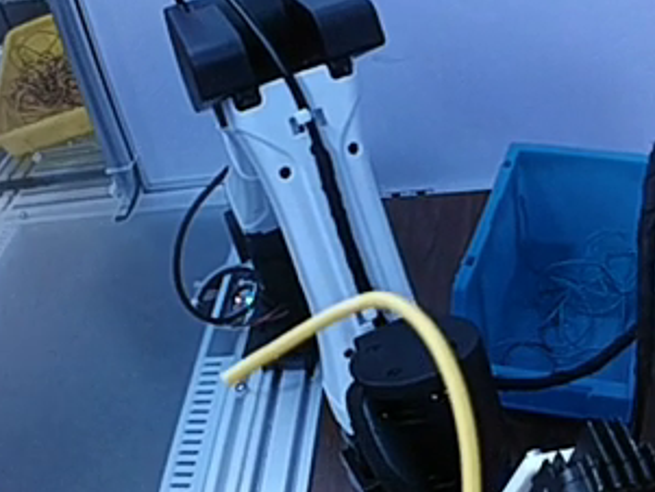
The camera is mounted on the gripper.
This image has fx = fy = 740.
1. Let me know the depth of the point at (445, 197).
~0.828 meters
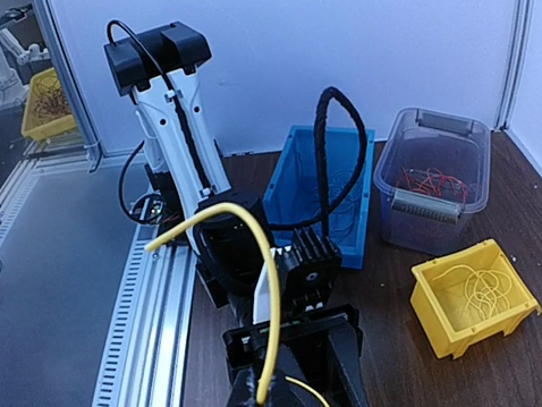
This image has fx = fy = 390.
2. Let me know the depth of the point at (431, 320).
~0.457 meters
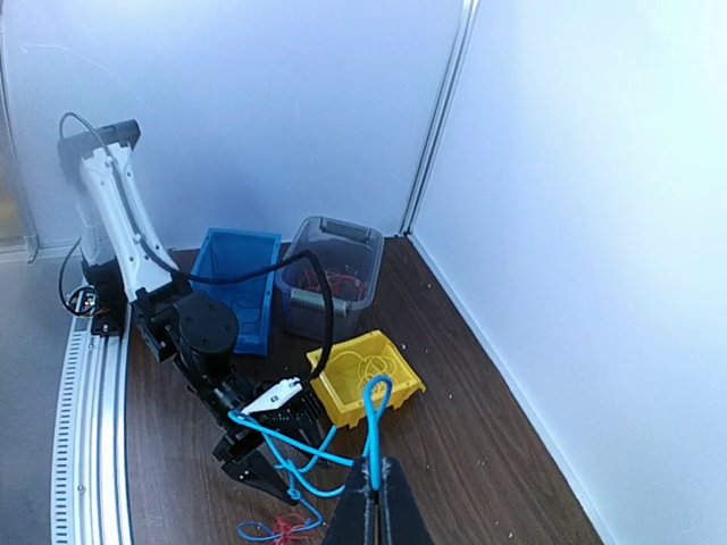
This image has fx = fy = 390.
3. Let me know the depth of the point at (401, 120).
~0.898 meters
